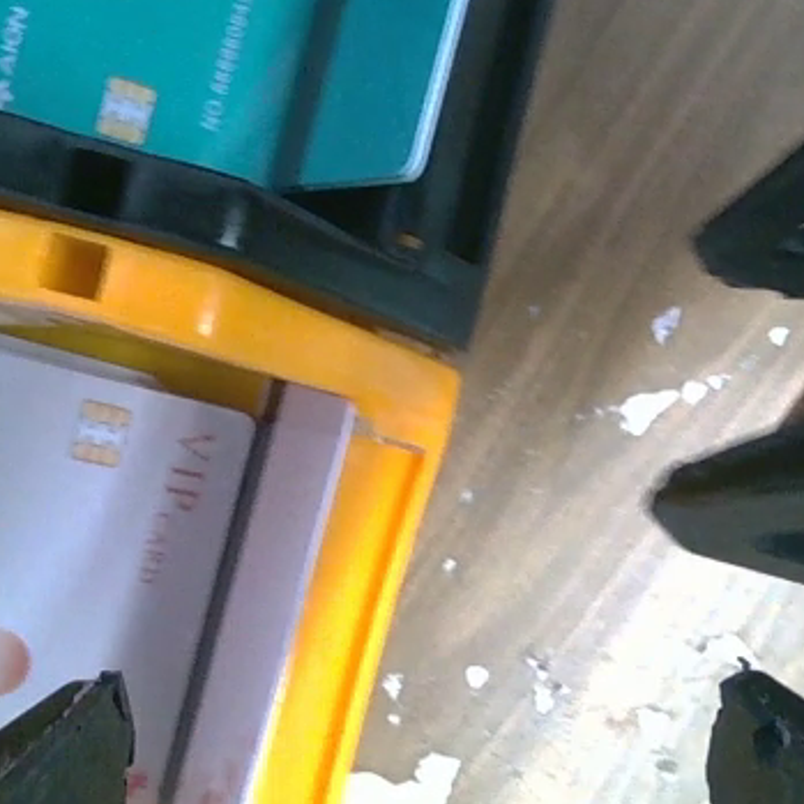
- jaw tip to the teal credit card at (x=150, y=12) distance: 13.6 cm
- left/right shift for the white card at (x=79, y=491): 6.2 cm left
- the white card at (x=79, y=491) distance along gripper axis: 7.2 cm
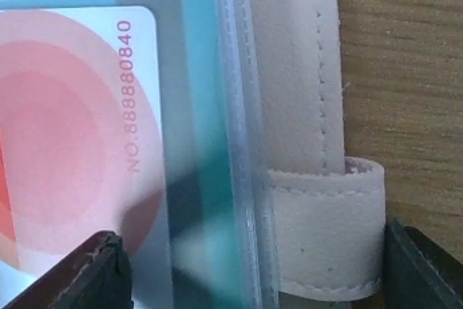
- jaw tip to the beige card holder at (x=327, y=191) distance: 1.9 cm
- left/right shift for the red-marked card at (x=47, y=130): 4.0 cm left
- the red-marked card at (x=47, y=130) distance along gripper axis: 1.4 cm
